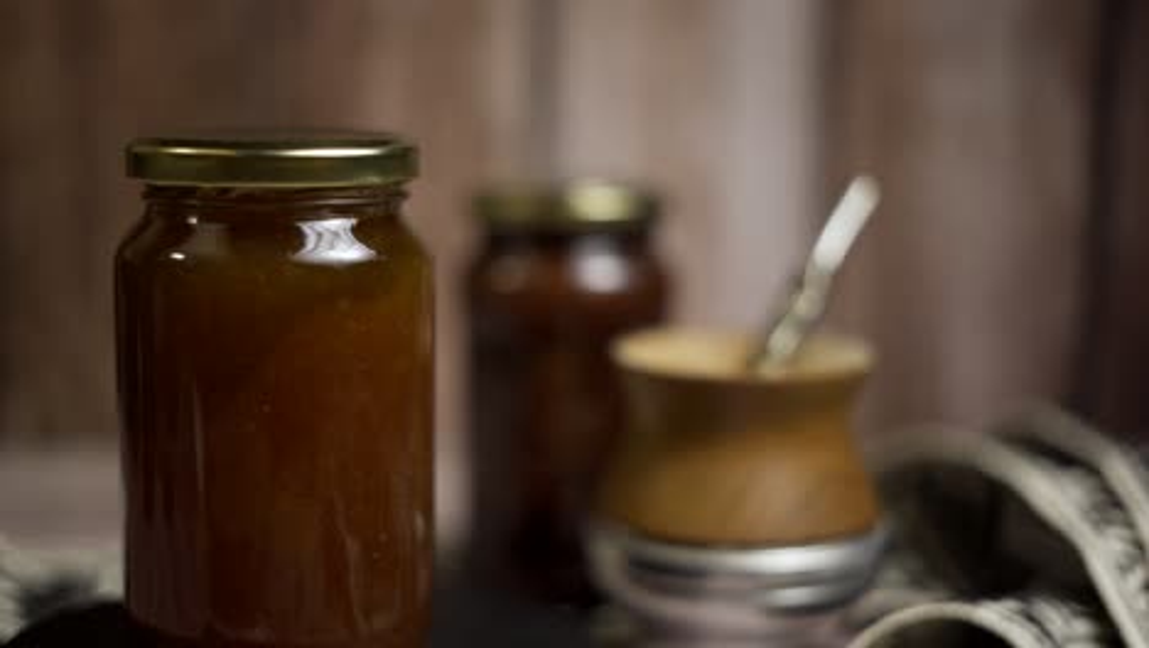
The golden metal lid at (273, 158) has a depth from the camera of 21 inches.
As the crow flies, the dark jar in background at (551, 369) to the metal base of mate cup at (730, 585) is 4 inches.
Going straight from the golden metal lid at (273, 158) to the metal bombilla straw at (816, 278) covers 8 inches.
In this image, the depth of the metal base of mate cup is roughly 24 inches.
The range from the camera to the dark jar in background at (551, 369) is 28 inches.
